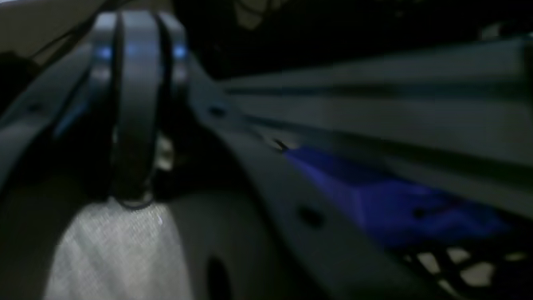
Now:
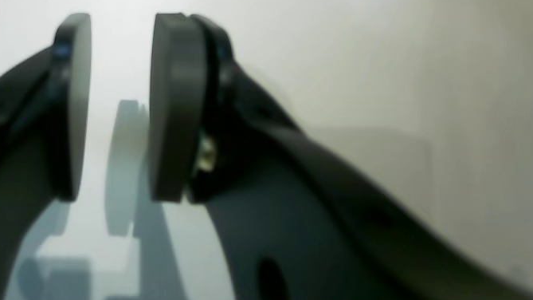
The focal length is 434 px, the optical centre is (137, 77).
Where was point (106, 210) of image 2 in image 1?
out of view
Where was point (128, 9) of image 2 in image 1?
out of view
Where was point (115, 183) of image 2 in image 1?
out of view
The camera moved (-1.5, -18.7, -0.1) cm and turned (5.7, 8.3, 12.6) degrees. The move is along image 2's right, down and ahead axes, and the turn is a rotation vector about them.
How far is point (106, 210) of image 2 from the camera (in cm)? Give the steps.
In image 1: out of view, so can't triangulate
Estimated depth ≈ 15.7 cm
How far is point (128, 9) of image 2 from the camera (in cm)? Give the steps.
In image 1: out of view, so can't triangulate
Estimated depth ≈ 16.3 cm
